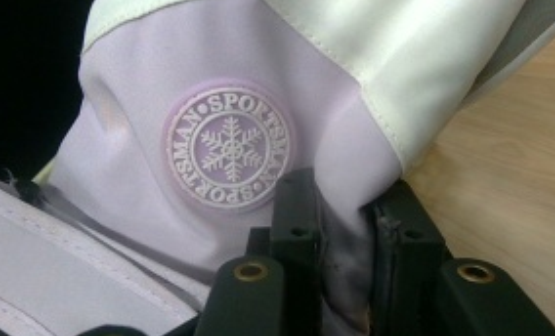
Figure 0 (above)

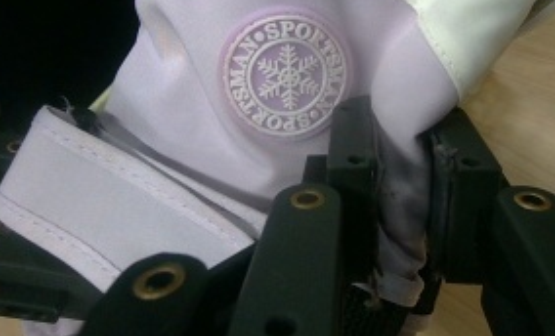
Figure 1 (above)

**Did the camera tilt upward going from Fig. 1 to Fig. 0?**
yes

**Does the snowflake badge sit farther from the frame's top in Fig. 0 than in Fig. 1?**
yes

